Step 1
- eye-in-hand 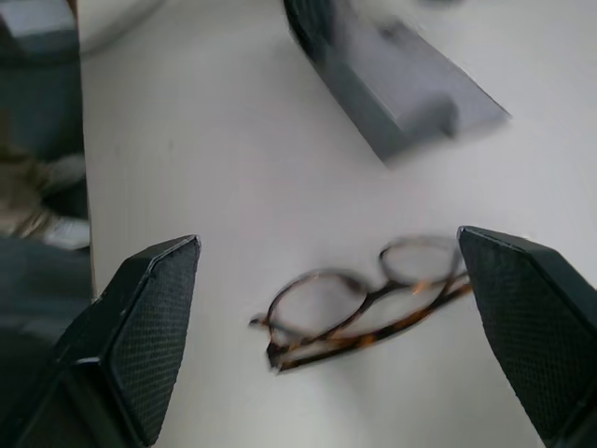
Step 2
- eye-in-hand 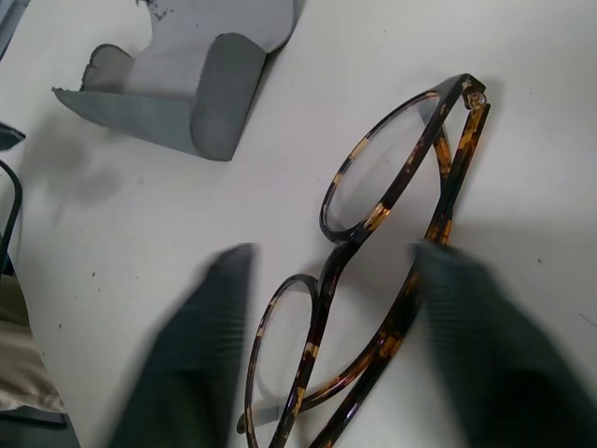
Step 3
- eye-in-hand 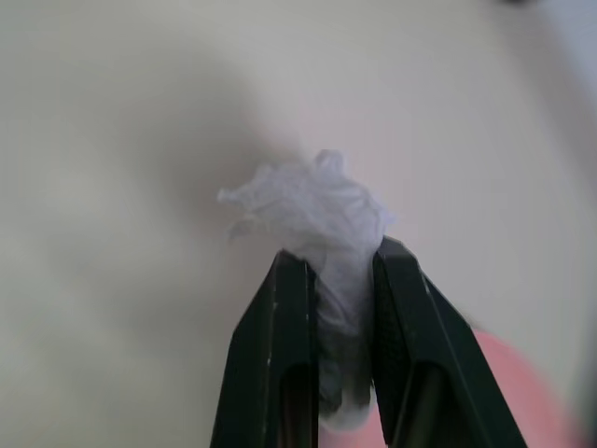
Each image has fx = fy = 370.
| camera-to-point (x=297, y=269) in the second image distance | 0.136 m |
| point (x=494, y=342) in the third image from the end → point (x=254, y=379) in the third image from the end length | 0.119 m |
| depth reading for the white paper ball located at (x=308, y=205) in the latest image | 0.079 m |
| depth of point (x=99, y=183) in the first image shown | 0.244 m |
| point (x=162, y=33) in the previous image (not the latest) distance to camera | 0.255 m |
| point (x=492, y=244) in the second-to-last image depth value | 0.100 m |
